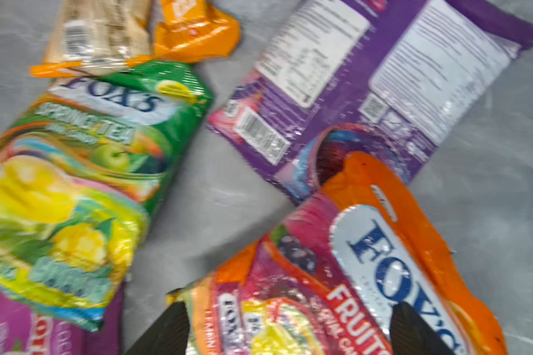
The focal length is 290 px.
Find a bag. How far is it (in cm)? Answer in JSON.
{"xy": [392, 46], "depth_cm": 16.3}
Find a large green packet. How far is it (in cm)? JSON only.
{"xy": [42, 221], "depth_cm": 16.6}
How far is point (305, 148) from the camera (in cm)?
17.4
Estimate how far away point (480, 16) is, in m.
0.157
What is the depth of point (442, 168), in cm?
18.5
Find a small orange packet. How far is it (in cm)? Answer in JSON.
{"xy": [197, 32], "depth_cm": 20.5}
